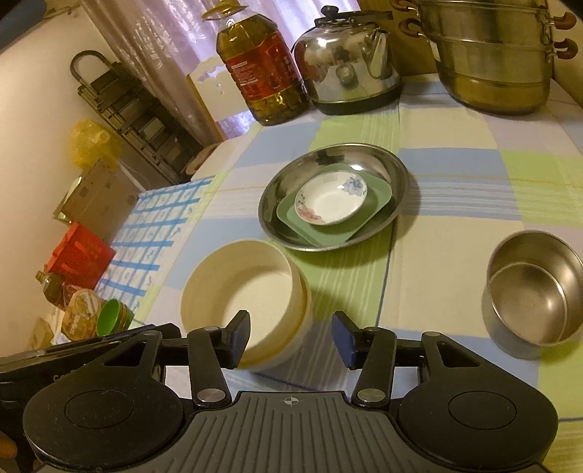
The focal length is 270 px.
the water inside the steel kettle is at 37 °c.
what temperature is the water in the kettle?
37 °c

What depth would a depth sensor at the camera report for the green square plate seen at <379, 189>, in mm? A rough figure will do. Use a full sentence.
The distance from the camera to the green square plate seen at <379, 189> is 354 mm.

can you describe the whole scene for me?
it's a table covered with a pastel striped cloth, with pale cups or bowls and a shiny round metal dish holding a green plate and a small floral dish. a kettle, a big bottle and a tall metal pot are at the back, and some smaller items sit off to the left. a black gripper comes in from the bottom of the view.

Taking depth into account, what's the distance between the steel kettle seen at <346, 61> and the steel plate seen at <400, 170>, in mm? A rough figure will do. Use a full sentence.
The 3D distance between the steel kettle seen at <346, 61> and the steel plate seen at <400, 170> comes to 299 mm.

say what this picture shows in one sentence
a black robot gripper reaches over a striped tablecloth set with dishes, cups and metal cookware.

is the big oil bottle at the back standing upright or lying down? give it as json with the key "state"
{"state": "upright"}

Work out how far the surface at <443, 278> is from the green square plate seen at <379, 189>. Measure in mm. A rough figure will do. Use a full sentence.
The surface at <443, 278> and the green square plate seen at <379, 189> are 159 mm apart.

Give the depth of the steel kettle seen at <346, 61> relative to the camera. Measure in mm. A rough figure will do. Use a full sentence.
The camera is separated from the steel kettle seen at <346, 61> by 443 mm.

